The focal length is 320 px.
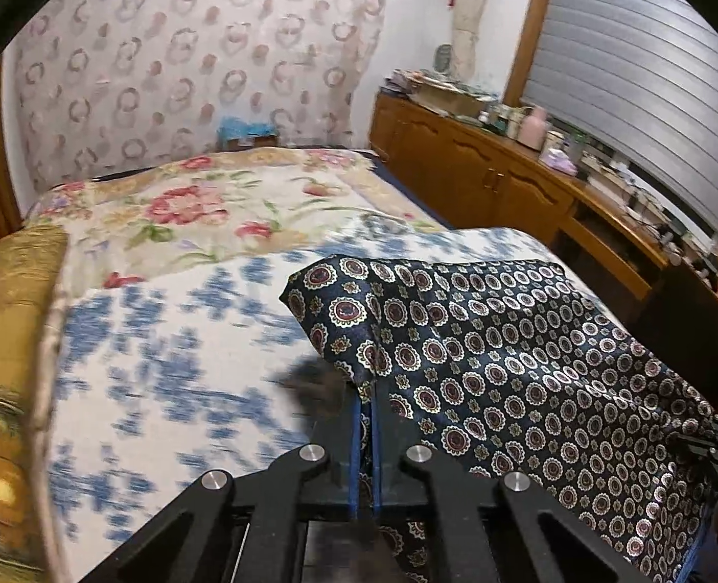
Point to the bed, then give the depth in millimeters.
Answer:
(180, 329), 191 millimeters

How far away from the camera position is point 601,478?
5.09 inches

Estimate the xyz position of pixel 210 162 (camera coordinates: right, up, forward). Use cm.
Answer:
(-57.8, 51.3, 106.7)

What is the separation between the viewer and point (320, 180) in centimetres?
106.3

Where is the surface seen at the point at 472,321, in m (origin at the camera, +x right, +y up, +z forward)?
(0.072, -0.018, 0.190)

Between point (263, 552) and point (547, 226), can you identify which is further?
point (547, 226)

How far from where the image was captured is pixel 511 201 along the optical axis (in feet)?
4.059

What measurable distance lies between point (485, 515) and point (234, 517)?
6.0cm

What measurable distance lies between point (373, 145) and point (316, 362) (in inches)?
83.18

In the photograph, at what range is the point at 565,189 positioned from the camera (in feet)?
3.261

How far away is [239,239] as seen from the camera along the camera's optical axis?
2.379ft

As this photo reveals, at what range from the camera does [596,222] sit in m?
0.977

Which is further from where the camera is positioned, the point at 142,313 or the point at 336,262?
the point at 142,313

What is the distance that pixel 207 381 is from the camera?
168 millimetres

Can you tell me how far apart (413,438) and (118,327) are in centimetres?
21.4

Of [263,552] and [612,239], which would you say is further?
[612,239]

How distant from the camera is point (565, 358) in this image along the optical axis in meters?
0.194

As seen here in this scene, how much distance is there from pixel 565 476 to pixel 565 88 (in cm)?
183.0
